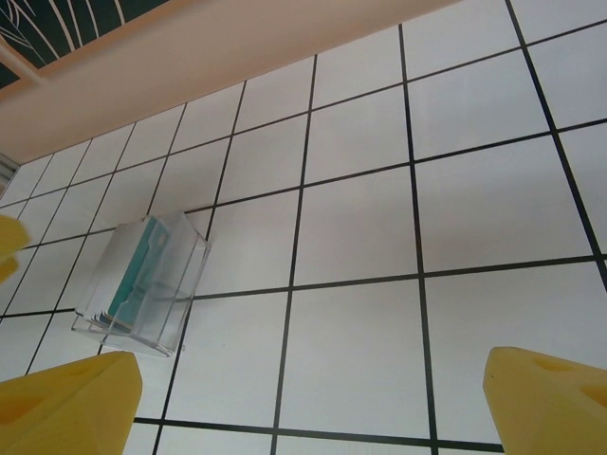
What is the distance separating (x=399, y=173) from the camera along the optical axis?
30.5 centimetres

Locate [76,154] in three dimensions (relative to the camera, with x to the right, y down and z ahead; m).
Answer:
(-0.370, -0.126, 0.605)

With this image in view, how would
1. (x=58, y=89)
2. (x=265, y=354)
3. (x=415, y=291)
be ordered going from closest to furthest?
1. (x=415, y=291)
2. (x=265, y=354)
3. (x=58, y=89)

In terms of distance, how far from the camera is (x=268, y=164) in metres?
0.38

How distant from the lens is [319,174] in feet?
1.13

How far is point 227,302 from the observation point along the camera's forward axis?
31.5 cm

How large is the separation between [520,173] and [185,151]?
0.37 m

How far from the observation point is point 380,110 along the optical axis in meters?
0.35

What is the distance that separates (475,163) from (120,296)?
0.28m

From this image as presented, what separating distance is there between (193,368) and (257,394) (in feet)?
0.22

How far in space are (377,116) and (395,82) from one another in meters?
0.04

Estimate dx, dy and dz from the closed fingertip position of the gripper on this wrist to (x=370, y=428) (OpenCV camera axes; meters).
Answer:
(0.038, 0.083, 0.128)

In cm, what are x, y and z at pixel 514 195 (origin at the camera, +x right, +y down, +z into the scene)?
(14.4, -2.4, 25.4)

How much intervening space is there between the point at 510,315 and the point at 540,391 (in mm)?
166

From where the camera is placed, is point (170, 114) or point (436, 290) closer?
point (436, 290)

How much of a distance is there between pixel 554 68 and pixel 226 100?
1.163 ft

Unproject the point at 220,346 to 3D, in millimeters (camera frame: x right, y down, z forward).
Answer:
(-65, 91, 296)

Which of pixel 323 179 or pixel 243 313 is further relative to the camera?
pixel 323 179

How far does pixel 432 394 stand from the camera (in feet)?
0.71

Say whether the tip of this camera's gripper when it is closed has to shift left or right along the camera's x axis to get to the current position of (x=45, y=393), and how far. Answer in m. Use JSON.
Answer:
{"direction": "left", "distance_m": 0.050}

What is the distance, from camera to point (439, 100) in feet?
1.07

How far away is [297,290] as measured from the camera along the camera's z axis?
0.958 ft

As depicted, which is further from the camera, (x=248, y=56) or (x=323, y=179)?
(x=248, y=56)

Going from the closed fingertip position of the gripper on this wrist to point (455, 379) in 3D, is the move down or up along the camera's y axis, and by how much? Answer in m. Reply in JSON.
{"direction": "down", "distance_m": 0.051}

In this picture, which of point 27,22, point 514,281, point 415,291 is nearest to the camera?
point 514,281

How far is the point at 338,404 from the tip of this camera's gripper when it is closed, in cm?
16.2

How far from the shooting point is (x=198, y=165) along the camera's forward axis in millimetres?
436
